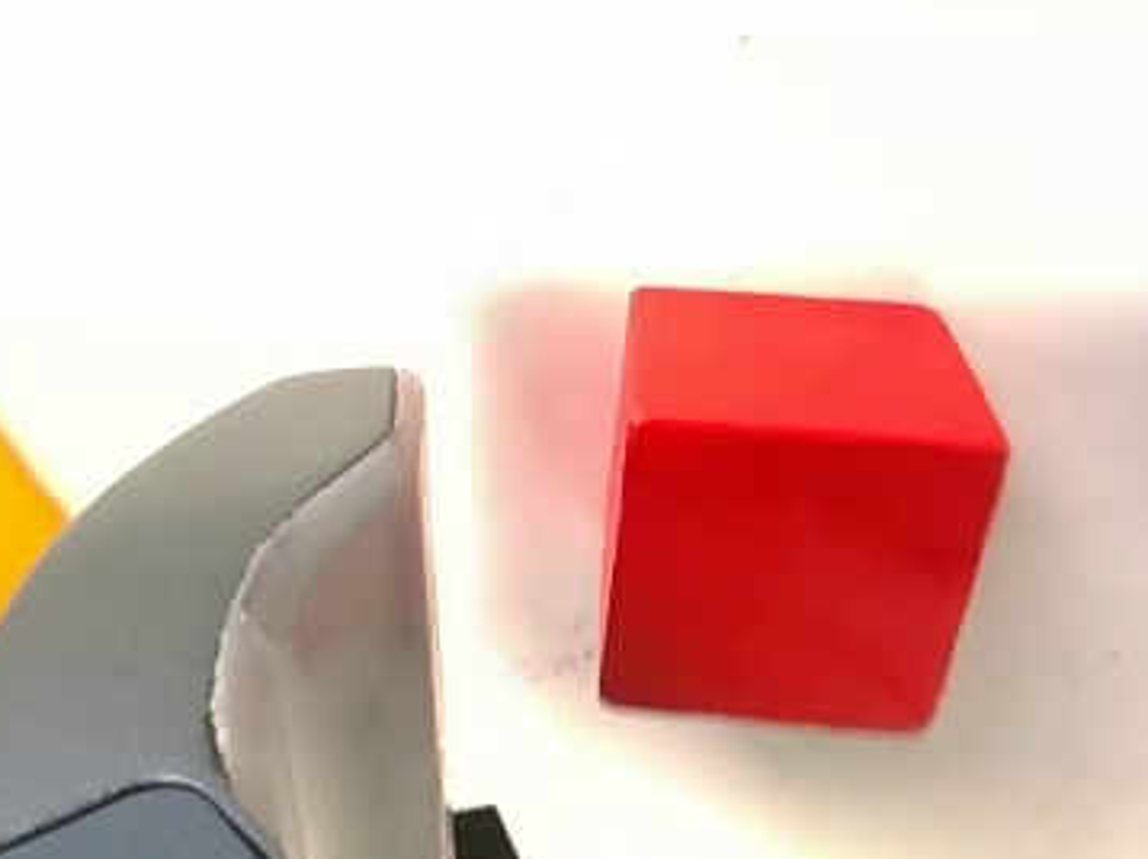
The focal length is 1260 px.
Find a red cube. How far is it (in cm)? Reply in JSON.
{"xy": [796, 511], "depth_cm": 13.8}
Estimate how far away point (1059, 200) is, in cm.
15.5
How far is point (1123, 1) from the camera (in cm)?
14.3
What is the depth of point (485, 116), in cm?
16.1
